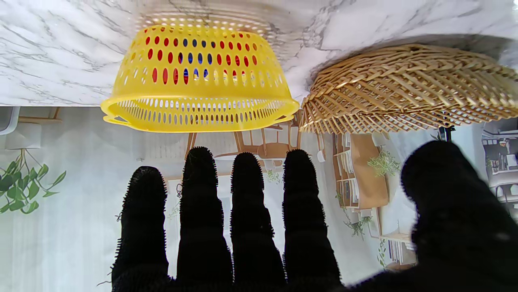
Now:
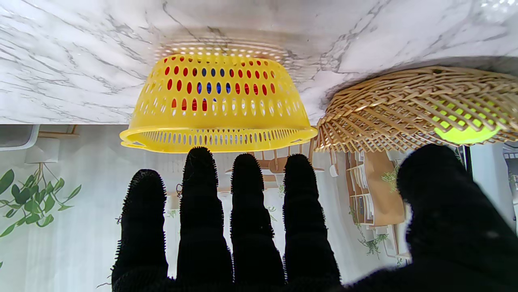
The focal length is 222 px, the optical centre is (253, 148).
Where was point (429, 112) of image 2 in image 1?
[405, 88]
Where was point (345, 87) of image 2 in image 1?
[328, 66]
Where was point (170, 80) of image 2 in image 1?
[150, 50]
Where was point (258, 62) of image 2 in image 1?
[240, 35]
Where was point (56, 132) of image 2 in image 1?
[37, 116]
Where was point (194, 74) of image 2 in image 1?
[175, 44]
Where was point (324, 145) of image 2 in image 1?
[307, 123]
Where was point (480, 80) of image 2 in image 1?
[455, 58]
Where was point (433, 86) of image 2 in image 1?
[409, 62]
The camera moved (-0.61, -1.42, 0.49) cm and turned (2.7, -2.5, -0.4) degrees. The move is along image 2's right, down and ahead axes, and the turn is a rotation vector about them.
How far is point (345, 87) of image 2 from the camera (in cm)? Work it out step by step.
In image 1: (328, 66)
Lens distortion: small
With the camera's turn undone = (328, 66) rotated by (-2.7, 2.5, 0.4) degrees = (338, 77)
Shift in y = 77 − 87 = -10 px
Pixels from centre = 77 − 148 = -71 px
Depth = (focal length × move down − pixels from centre × move ahead) / shift = (222 × (-1.42) − (-71) × 0.49) / (-10) = (-315.24 − (-34.79)) / (-10) = -280.45 / (-10) = 28.0 cm
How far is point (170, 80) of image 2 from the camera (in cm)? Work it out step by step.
In image 1: (150, 50)
Lens distortion: small
With the camera's turn undone = (150, 50) rotated by (-2.7, 2.5, 0.4) degrees = (164, 63)
Shift in y = 63 − 80 = -17 px
Pixels from centre = 63 − 148 = -85 px
Depth = (focal length × move down − pixels from centre × move ahead) / shift = (222 × (-1.42) − (-85) × 0.49) / (-17) = (-315.24 − (-41.65)) / (-17) = -273.59 / (-17) = 16.1 cm
